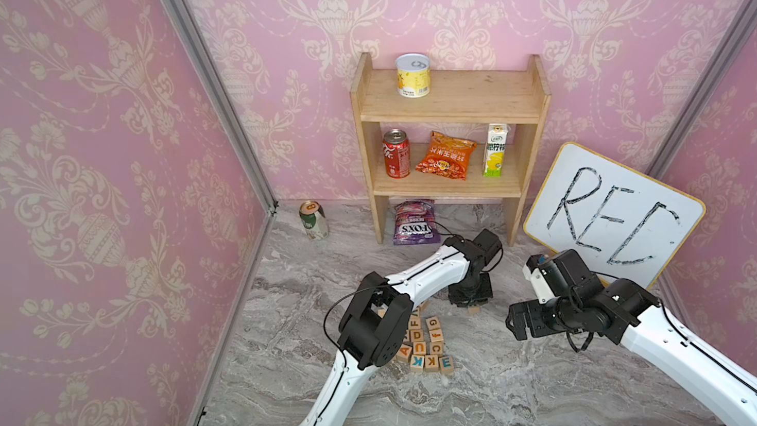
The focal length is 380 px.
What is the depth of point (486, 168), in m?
0.969
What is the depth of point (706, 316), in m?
0.968
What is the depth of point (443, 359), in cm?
88.0
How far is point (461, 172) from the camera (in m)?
0.972
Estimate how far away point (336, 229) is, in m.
1.161
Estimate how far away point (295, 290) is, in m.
1.032
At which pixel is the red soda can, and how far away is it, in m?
(396, 145), 0.911 m
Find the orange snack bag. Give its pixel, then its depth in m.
(448, 156), 0.986 m
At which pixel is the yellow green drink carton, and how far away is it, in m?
(497, 135), 0.896 m
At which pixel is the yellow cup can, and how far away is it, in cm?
(413, 69), 80.2 cm
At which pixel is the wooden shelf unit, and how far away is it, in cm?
(520, 98), 84.2 cm
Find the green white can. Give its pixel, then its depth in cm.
(313, 218), 106.3 cm
